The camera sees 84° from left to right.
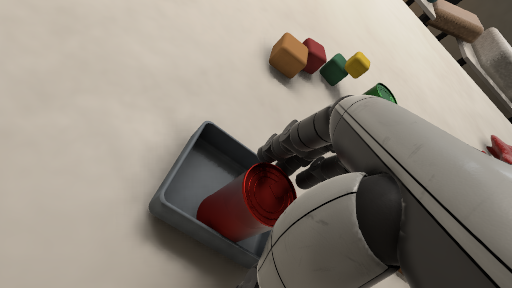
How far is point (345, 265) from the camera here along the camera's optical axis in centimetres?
9.8

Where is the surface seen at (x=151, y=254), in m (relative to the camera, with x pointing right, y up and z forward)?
(-0.102, -0.107, 0.279)

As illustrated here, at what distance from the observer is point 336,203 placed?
0.101m

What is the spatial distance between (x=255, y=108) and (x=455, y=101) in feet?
3.944

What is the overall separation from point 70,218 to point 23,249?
3.8cm

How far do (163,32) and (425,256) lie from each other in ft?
1.433

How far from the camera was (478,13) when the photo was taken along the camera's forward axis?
16.769 ft

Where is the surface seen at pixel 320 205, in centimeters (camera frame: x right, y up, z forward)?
(2.3, -2.2, 10.4)

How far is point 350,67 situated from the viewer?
60.2 centimetres

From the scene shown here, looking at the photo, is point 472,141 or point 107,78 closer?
point 107,78

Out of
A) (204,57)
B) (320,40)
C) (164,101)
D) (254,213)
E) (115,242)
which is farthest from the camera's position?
(320,40)

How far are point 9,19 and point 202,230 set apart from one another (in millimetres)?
300

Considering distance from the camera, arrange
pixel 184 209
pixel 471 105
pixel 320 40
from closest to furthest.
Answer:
pixel 184 209, pixel 320 40, pixel 471 105

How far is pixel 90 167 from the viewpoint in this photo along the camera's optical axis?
282 millimetres

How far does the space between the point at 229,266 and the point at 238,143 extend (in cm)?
14.2

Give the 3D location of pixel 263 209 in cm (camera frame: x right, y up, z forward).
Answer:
(0.7, -5.8, 25.4)

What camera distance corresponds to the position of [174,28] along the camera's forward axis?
441 mm

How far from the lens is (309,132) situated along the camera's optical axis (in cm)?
19.6

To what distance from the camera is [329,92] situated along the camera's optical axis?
0.635 metres

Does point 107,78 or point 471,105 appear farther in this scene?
point 471,105

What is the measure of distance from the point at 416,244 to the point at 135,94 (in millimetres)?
341

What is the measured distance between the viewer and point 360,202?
9.8 centimetres

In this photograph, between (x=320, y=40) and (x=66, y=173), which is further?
(x=320, y=40)
